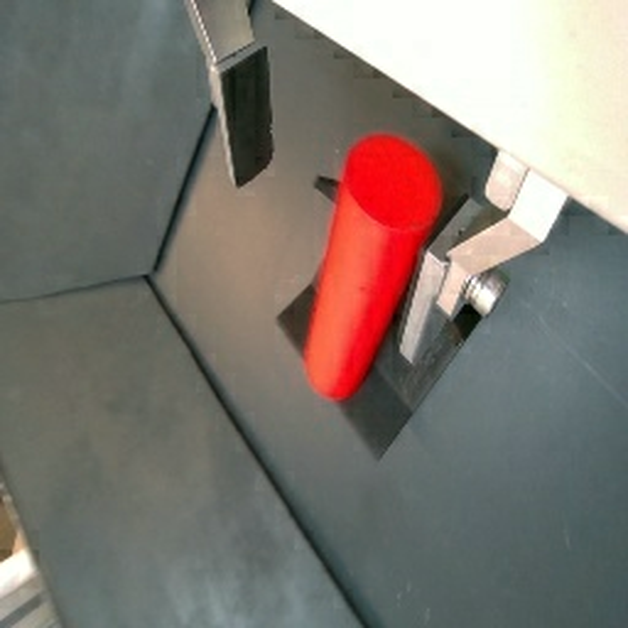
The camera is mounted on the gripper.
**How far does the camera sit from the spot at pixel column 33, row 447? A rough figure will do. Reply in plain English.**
Along the camera's viewing axis, the spot at pixel column 33, row 447 is 395 millimeters out.

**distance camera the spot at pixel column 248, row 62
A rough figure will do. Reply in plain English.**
From the viewpoint of this photo, the spot at pixel column 248, row 62 is 134 millimeters away.

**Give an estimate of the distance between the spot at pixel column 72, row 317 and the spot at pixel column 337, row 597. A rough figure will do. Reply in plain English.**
Taking depth into account, the spot at pixel column 72, row 317 and the spot at pixel column 337, row 597 are 375 millimeters apart.

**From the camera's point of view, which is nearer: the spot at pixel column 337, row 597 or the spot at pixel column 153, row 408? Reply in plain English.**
Weighing the spot at pixel column 337, row 597 against the spot at pixel column 153, row 408 for camera distance, the nearer is the spot at pixel column 337, row 597.

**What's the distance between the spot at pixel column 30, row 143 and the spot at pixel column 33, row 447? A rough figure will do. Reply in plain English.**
The estimated distance from the spot at pixel column 33, row 447 to the spot at pixel column 30, row 143 is 234 millimeters.

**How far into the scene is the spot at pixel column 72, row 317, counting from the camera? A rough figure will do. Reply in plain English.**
The camera is separated from the spot at pixel column 72, row 317 by 449 millimeters.

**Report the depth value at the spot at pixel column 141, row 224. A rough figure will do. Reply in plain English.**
The distance between the lens and the spot at pixel column 141, row 224 is 427 millimeters.

